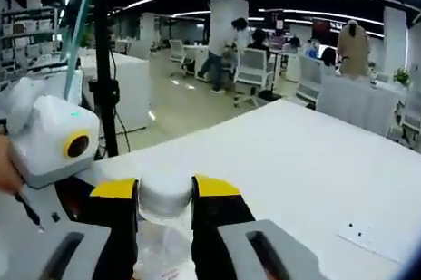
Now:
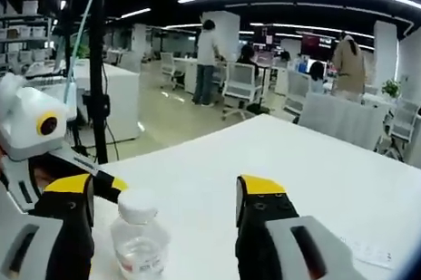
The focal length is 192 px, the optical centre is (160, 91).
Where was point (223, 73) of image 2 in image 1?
[234, 59]
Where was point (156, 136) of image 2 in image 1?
[168, 125]
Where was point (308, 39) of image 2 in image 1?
[318, 24]
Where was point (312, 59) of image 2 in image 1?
[323, 45]
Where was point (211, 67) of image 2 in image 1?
[222, 54]
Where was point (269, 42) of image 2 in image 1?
[279, 27]
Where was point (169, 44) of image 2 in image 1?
[177, 32]
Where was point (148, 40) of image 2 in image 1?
[156, 28]
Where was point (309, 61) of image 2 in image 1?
[321, 46]
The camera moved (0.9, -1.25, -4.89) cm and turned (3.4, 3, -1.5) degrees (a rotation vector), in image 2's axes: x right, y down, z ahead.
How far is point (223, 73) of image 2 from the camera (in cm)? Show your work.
Match in image 1: (234, 59)
Lens distortion: too large to triangulate
Depth by eye ≈ 341.0 cm
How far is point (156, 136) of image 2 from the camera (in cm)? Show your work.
Match in image 1: (168, 125)
Lens distortion: small
Corrected for the turn = (168, 125) rotated by (-3.4, -3, 1.5) degrees = (157, 137)
Parallax in x = 157 − 156 = 1 px, too small to triangulate
Depth by eye ≈ 229.0 cm
